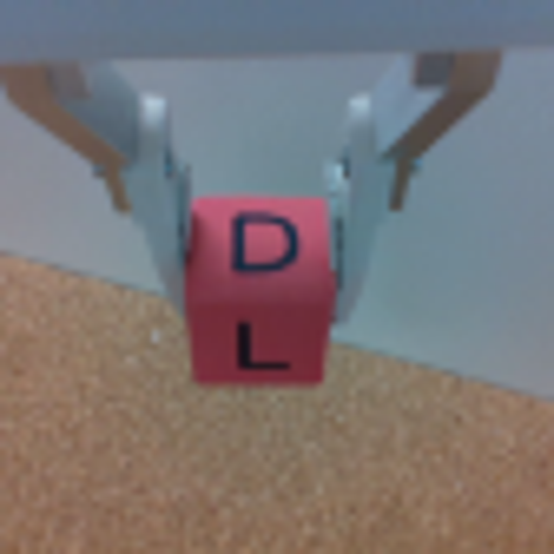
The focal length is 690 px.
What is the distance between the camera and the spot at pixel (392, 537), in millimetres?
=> 346 millimetres.
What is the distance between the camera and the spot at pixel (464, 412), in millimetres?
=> 416 millimetres.
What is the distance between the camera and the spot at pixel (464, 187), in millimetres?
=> 394 millimetres.
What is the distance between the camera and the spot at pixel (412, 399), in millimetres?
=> 419 millimetres.
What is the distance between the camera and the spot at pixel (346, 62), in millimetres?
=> 389 millimetres.
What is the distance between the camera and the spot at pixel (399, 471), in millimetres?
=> 377 millimetres.
